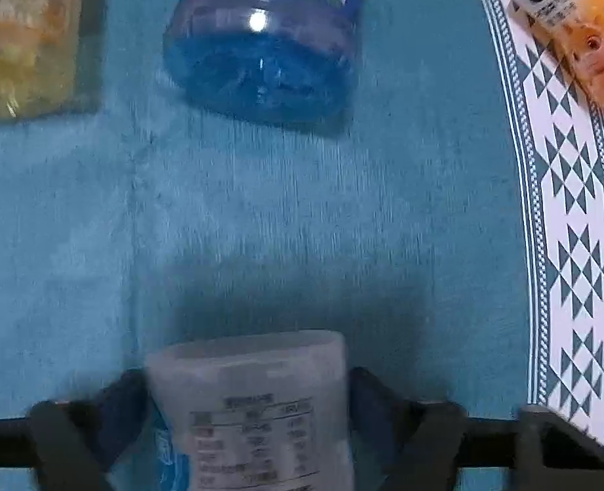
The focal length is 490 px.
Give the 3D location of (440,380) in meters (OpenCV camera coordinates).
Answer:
(0.057, 0.054, 0.188)

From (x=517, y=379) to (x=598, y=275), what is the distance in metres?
0.068

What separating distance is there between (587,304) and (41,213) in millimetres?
242

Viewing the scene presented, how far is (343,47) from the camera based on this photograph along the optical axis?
5.48 inches

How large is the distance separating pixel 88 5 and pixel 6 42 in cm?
7.0

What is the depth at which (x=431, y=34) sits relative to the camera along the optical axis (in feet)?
0.667

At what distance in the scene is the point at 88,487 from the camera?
0.064 metres

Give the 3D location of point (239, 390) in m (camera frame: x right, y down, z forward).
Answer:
(-0.015, 0.035, 0.115)

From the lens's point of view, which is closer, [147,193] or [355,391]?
[355,391]

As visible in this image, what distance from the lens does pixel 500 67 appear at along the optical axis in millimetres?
209

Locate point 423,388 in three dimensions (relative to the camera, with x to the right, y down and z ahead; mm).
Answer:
(50, 56, 187)

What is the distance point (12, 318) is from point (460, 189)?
7.33 inches

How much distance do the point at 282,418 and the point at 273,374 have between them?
0.012m

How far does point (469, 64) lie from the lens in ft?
0.674

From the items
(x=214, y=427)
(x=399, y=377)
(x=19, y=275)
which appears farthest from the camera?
(x=399, y=377)

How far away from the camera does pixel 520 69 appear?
0.692ft

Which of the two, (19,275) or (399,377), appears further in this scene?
(399,377)

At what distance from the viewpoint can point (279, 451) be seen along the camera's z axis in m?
0.116

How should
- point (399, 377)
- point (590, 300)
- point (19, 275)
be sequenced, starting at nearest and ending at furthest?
1. point (19, 275)
2. point (399, 377)
3. point (590, 300)

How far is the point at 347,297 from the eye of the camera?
18.4cm

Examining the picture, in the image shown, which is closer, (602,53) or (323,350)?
(323,350)

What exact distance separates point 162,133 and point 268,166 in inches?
1.66

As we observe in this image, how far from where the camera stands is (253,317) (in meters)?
0.177
